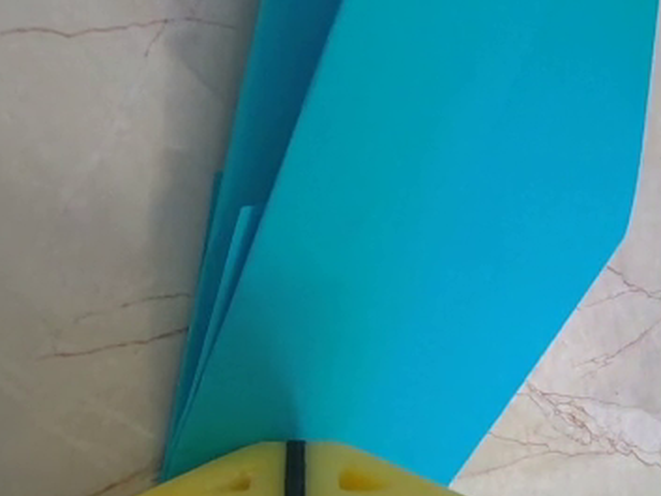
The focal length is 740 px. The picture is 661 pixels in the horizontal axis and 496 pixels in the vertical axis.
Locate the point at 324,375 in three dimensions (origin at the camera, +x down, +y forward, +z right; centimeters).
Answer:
(1.6, 9.6, -0.1)

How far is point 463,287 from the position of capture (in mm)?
112

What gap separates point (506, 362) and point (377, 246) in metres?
0.039

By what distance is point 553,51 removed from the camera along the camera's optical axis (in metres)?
0.121

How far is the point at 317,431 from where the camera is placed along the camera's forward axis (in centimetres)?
9.7

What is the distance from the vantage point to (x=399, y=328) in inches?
4.08

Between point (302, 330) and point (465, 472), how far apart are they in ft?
0.163

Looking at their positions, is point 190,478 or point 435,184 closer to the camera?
point 190,478

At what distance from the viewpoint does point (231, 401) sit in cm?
8.7

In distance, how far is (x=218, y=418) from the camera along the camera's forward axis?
0.284 feet

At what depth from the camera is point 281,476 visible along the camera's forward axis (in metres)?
0.081

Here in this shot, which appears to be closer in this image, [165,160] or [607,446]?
[165,160]

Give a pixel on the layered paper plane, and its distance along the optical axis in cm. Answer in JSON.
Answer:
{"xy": [450, 130], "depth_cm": 10.4}

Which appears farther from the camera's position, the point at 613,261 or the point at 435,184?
the point at 613,261

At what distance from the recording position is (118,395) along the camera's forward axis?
0.080 m

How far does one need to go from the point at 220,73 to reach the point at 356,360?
4.2 centimetres

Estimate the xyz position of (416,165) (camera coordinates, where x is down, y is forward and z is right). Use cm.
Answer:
(-1.1, 10.0, 1.2)

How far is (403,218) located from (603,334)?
68 mm
